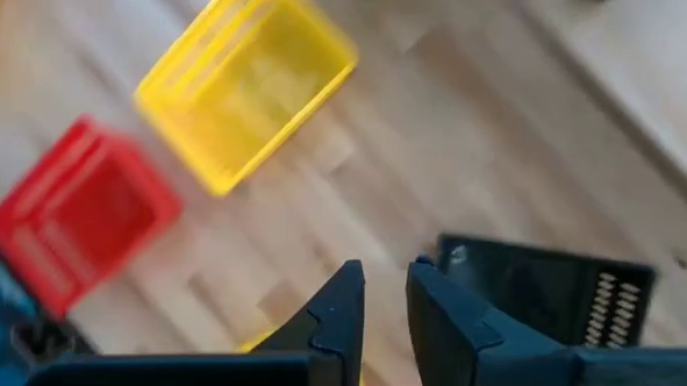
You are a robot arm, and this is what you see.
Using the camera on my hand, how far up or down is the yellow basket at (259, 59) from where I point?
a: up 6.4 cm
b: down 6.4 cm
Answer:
a
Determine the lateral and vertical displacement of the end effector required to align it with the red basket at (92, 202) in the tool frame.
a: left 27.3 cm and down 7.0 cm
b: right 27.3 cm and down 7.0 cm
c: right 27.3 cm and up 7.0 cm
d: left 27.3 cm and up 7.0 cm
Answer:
a
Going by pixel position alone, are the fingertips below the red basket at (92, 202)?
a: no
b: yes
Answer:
b
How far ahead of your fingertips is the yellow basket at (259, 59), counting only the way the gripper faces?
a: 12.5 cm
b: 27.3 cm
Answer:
b
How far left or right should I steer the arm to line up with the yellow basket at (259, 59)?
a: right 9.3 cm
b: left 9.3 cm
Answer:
b
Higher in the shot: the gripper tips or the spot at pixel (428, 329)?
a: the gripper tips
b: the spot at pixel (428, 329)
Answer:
a
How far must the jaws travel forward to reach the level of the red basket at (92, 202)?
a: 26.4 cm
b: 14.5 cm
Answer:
a
